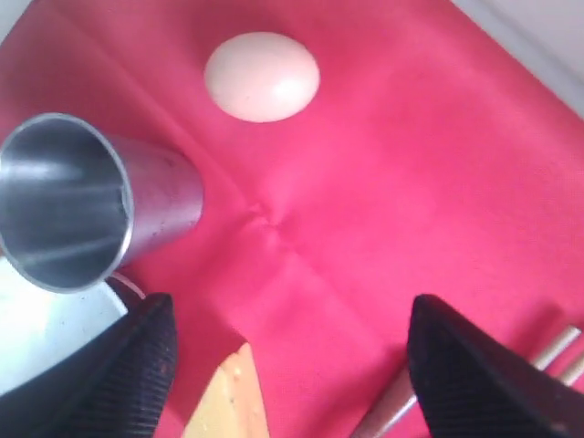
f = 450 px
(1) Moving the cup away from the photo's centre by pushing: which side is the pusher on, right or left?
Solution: right
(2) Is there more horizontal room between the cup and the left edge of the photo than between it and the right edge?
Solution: no
